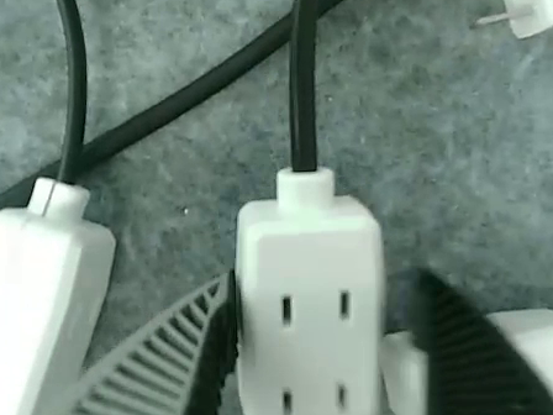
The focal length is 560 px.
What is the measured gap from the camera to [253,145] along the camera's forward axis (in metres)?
0.139

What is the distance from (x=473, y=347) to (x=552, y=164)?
0.076 meters

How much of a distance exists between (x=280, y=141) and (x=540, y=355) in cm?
7.7

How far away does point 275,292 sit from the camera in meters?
0.109

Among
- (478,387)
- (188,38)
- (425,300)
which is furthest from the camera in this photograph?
(188,38)

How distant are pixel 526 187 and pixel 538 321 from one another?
0.037 meters

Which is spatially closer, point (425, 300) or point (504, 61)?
point (425, 300)

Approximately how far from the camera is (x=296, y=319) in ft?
0.362

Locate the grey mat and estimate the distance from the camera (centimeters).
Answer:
[521,163], 14.9 centimeters

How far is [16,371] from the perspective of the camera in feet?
0.351

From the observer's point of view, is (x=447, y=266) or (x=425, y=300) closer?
(x=425, y=300)

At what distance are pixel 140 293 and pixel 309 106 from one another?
0.063 m

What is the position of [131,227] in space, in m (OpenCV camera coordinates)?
(-0.035, 0.005, 0.136)

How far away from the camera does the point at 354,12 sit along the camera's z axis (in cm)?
13.9

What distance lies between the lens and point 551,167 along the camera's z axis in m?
0.150

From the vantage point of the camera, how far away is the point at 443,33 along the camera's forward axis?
142mm

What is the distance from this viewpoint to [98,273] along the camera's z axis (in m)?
0.127

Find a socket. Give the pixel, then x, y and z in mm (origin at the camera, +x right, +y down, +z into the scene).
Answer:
(309, 313), at (6, 21, 110)

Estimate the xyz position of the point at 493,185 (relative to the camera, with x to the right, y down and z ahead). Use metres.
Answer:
(0.058, -0.006, 0.148)
